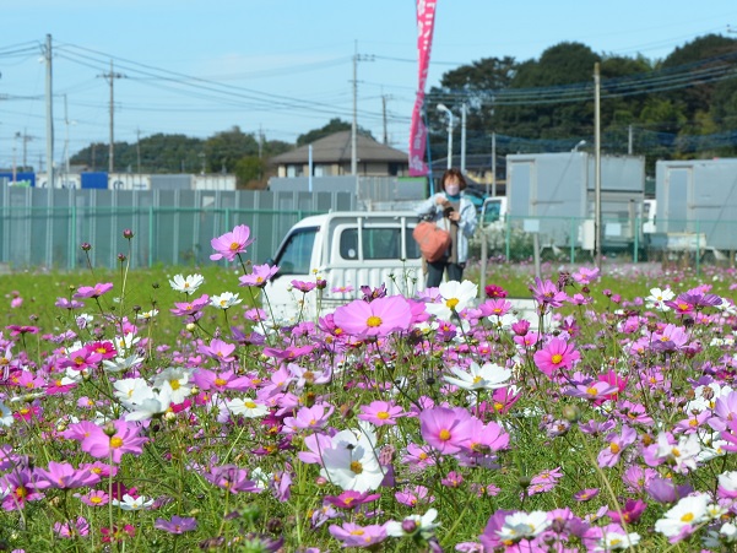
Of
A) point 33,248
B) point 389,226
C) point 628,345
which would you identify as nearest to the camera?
point 628,345

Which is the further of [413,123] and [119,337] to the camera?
[413,123]

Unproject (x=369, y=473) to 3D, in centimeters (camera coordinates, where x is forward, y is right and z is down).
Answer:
(367, 0, 31)

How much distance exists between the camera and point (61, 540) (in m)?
4.52

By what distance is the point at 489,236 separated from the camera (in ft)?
186

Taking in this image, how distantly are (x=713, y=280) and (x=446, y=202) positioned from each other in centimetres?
1673

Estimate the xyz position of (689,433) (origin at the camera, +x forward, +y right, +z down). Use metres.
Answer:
(4.62, 0.64, 0.31)

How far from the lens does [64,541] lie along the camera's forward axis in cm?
451

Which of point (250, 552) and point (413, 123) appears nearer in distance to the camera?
point (250, 552)

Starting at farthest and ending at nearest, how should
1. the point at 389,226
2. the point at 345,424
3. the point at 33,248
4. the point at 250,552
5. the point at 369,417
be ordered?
the point at 33,248 → the point at 389,226 → the point at 345,424 → the point at 369,417 → the point at 250,552

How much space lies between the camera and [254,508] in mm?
2733

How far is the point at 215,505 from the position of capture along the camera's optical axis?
4.57m

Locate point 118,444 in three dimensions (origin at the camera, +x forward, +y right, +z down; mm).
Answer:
(3995, -430, 289)

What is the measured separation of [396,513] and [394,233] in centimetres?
1638

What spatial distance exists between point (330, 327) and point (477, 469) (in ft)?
1.71

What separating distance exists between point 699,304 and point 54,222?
4965 cm

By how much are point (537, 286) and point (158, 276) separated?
33765 mm

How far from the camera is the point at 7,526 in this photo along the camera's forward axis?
4.27 meters

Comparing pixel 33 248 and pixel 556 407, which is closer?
pixel 556 407

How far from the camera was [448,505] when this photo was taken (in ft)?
16.0

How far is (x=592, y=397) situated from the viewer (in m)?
4.24

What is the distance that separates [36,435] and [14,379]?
330 millimetres

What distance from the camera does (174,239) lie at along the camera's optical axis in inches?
2169
